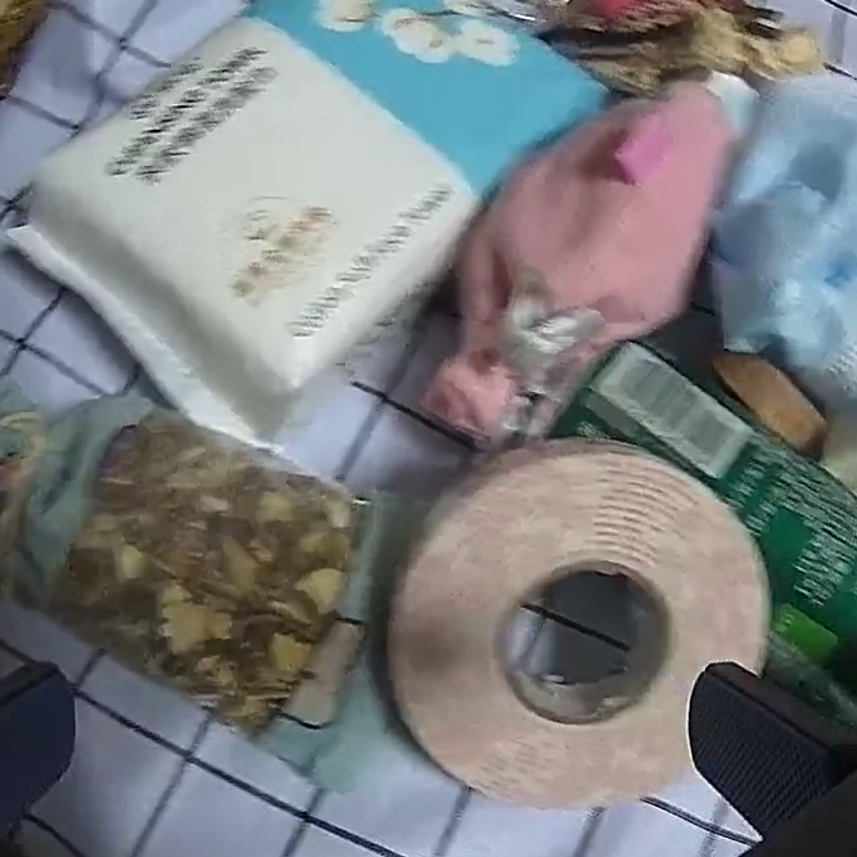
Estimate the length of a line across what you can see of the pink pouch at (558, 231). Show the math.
Real size ≈ 5.3 cm
Endpoints: (518, 167), (626, 339)
Size in the image = sqrt((626 - 518)^2 + (339 - 167)^2) = 203 px
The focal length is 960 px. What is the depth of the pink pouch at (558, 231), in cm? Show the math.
Distance from the camera = focal length * real size / size in the image = 960 * 5.3 / 203 = 25.1 cm
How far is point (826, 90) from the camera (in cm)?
22.2
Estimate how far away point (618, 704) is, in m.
0.214
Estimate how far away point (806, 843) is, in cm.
6.8
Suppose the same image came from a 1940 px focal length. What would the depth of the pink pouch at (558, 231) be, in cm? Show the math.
Distance from the camera = focal length * real size / size in the image = 1940 * 5.3 / 203 = 50.7 cm
